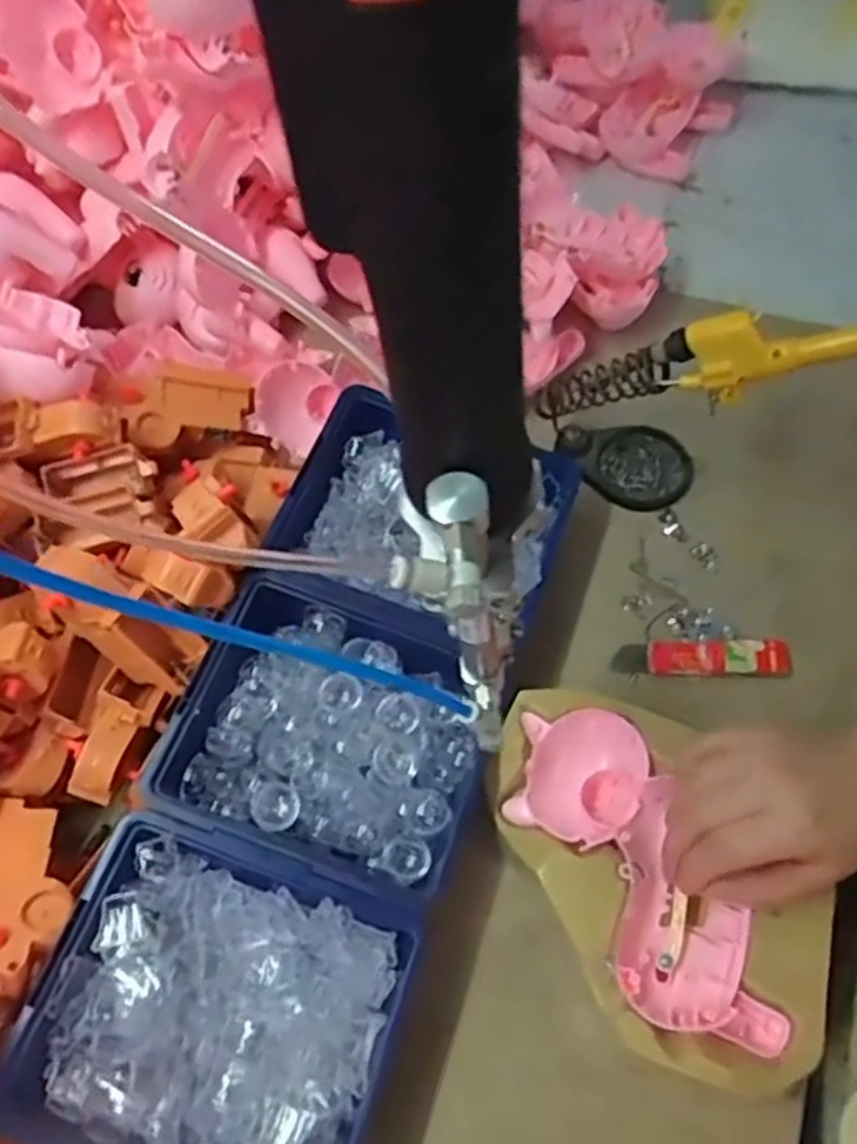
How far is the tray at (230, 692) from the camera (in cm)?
45.5
